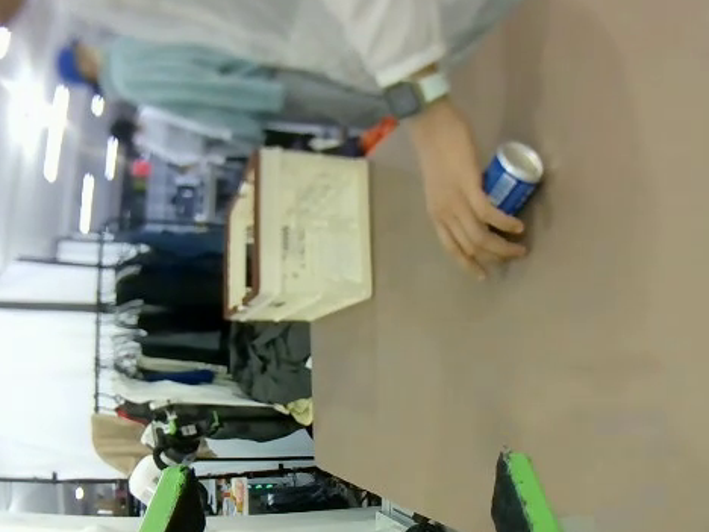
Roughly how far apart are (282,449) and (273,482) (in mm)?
762

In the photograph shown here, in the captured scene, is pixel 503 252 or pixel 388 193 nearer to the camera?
pixel 503 252

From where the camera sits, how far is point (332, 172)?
3.036 feet

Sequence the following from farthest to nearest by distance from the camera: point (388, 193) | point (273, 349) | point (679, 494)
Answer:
point (273, 349)
point (388, 193)
point (679, 494)

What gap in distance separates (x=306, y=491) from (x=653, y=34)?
2.77m

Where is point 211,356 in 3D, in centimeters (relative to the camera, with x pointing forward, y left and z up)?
(199.7, 53.6, -33.7)

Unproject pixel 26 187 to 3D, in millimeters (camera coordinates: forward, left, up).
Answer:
(2950, 1996, 512)

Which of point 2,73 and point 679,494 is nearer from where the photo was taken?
point 679,494

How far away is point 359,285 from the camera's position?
3.025 ft

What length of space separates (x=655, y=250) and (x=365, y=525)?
5.278ft

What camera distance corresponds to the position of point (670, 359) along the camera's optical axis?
0.36m

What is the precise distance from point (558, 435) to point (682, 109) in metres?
0.30

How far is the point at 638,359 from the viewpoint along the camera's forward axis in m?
0.39

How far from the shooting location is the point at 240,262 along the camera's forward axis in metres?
1.19

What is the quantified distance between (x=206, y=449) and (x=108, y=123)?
90.66 inches

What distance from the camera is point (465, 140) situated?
53.1cm

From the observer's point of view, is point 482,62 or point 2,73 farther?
point 2,73

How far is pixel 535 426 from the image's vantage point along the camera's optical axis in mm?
502

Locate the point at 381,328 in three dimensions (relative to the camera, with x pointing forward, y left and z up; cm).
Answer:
(88.5, -4.3, -10.0)

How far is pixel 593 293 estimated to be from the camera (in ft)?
1.46

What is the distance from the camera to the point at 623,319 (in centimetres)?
40.8

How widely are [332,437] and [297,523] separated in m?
0.80

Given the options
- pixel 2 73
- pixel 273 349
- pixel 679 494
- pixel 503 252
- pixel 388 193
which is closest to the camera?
pixel 679 494
